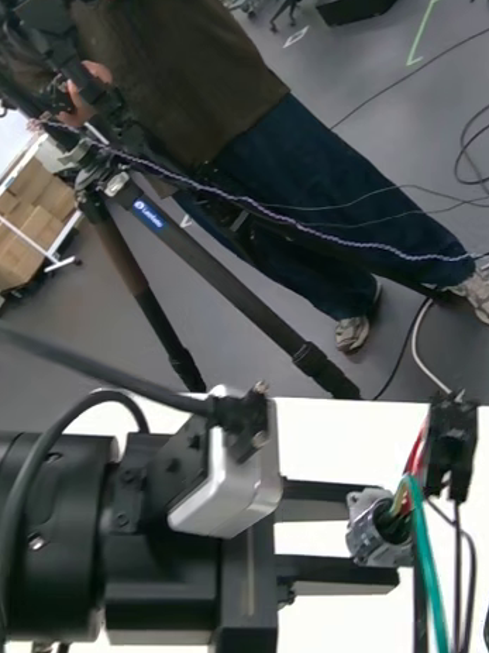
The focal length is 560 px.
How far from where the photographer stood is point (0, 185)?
164.91 inches

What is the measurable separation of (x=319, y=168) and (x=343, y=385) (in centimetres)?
58.0

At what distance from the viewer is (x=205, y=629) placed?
0.727 feet

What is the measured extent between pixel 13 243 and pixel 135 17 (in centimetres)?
365.1

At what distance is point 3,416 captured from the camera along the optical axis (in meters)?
3.411

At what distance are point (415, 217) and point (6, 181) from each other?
3690 millimetres

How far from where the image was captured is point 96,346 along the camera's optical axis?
3.156 metres

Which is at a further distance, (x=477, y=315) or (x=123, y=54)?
(x=477, y=315)

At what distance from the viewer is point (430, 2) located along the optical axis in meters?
2.842

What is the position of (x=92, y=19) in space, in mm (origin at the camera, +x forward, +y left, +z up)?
(1101, 309, 625)

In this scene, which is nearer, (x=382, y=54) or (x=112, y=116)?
(x=112, y=116)

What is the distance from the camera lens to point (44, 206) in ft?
14.811

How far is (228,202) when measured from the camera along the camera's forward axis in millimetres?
885

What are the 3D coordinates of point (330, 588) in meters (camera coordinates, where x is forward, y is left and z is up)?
(0.248, -0.038, -0.116)

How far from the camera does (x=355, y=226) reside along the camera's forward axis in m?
1.369

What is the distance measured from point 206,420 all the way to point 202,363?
7.140 ft

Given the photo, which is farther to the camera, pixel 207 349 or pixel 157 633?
pixel 207 349
